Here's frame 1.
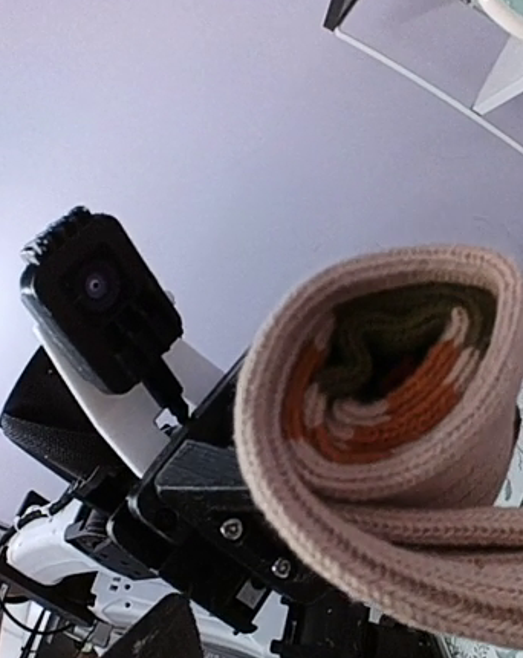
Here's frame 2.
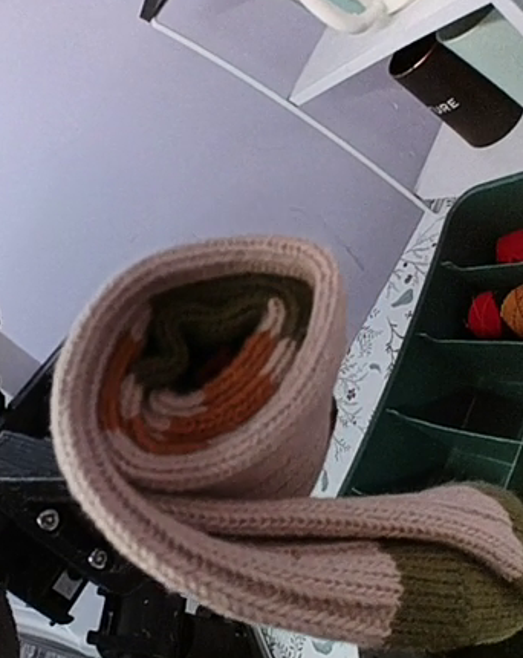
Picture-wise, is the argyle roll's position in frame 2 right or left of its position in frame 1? Left
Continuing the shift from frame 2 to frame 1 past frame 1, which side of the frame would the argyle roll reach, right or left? Right
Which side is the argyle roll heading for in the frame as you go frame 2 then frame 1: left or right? Right
